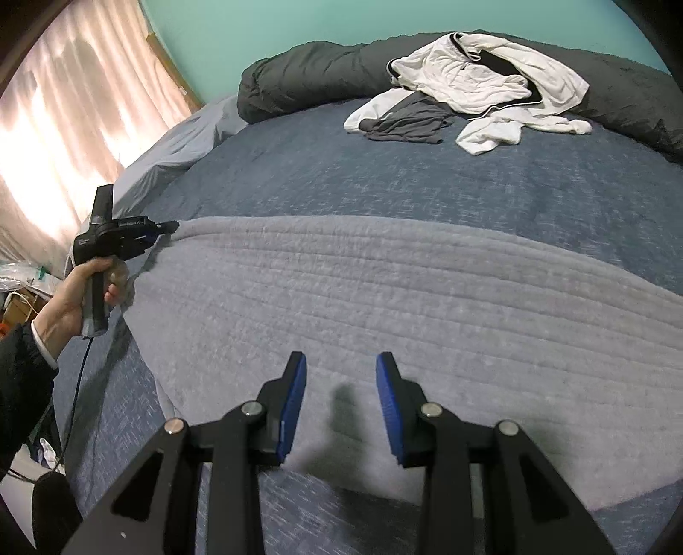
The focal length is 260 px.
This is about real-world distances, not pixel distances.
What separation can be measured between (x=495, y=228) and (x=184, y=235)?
388mm

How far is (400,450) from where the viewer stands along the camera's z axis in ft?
0.214

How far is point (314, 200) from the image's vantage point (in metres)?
0.334

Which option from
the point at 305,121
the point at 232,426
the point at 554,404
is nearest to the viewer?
the point at 232,426

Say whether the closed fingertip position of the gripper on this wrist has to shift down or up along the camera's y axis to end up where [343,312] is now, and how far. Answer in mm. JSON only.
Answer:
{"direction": "up", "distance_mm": 23}

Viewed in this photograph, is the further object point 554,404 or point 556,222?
point 556,222

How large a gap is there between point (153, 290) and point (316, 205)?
0.800 feet

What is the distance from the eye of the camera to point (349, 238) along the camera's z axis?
22.2 cm

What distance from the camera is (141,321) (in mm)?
260

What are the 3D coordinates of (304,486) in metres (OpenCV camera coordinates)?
(-0.025, 0.133, 0.144)

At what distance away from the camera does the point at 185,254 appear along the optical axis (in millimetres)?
299

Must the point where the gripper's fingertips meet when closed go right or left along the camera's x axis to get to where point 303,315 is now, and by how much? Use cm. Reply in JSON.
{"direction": "left", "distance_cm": 2.9}

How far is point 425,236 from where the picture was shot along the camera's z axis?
193mm

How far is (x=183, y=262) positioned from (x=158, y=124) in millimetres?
1671

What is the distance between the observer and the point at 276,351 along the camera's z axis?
0.185 meters

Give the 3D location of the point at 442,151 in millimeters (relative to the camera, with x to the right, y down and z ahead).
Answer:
(151, -210, 329)

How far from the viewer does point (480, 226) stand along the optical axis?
226 mm

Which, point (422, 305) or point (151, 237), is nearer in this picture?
point (422, 305)

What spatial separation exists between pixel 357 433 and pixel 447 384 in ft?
0.193

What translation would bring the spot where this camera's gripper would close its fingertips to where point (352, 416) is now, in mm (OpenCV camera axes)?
(6, 36, 14)

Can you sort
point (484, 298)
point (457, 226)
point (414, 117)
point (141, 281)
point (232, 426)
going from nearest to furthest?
point (232, 426) → point (484, 298) → point (457, 226) → point (141, 281) → point (414, 117)

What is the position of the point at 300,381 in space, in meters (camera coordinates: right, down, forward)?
(-0.016, 0.035, 0.101)

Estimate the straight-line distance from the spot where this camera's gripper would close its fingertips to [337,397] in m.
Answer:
0.037

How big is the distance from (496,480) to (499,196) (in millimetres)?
289

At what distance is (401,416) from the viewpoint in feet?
0.245

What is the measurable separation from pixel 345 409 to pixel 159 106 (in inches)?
78.69

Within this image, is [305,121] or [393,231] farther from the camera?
[305,121]
